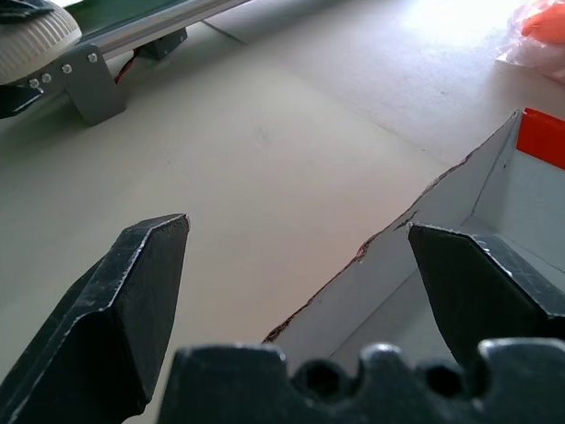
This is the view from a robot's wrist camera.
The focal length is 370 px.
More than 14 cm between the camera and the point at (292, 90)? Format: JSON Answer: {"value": true}
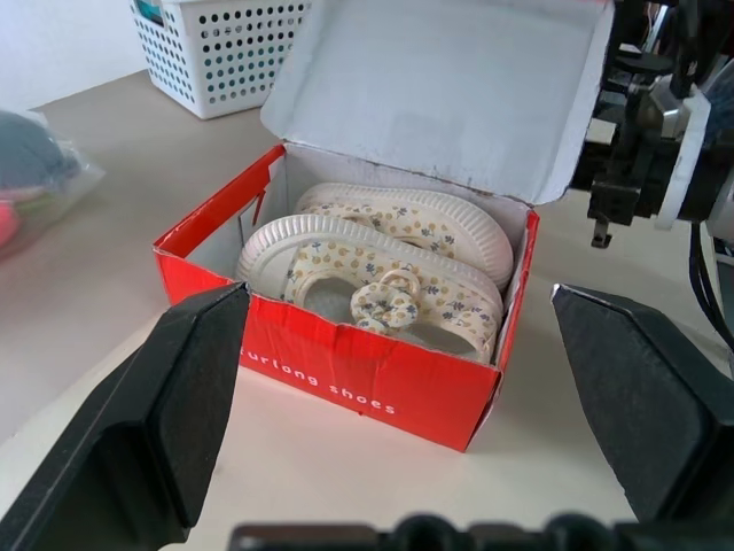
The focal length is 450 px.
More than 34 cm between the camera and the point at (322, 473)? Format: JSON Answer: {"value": false}
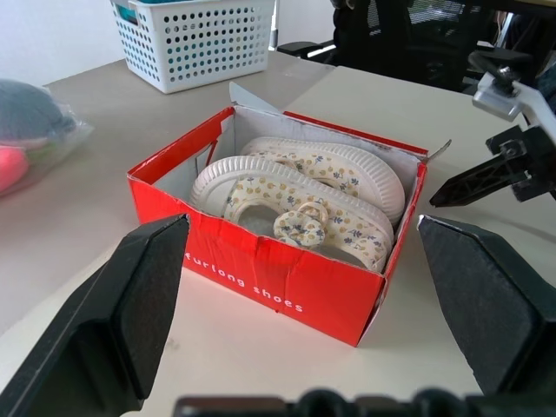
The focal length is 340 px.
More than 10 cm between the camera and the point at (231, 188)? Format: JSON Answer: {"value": true}
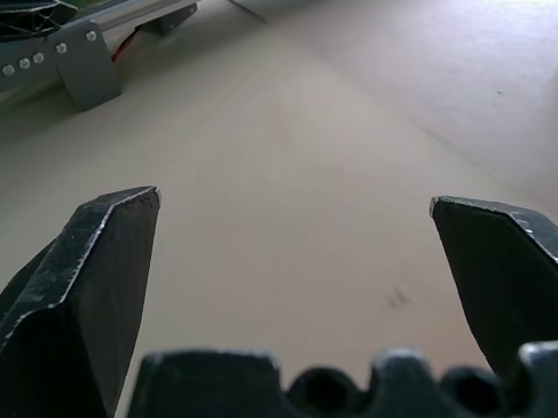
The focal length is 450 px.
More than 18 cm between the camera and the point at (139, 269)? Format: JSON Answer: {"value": false}
